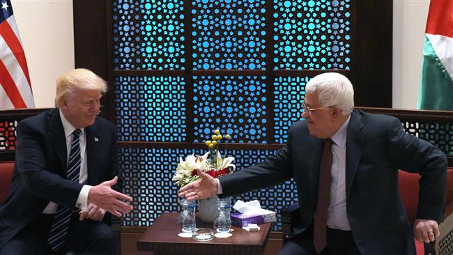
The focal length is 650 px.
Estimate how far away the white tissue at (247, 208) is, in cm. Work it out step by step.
Edges: (232, 207), (261, 207)
Real span ≈ 17.7 cm
Apparent span = 261 − 232 = 29 px
Depth = focal length × real span ÷ apparent span = 650 × 17.7 ÷ 29 = 396.7 cm
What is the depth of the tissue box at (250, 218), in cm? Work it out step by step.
Edges: (230, 220), (276, 216)
Real span ≈ 27.2 cm
Apparent span = √((276 − 230)² + (220 − 216)²) = 46 px
Depth = focal length × real span ÷ apparent span = 650 × 27.2 ÷ 46 = 384.3 cm
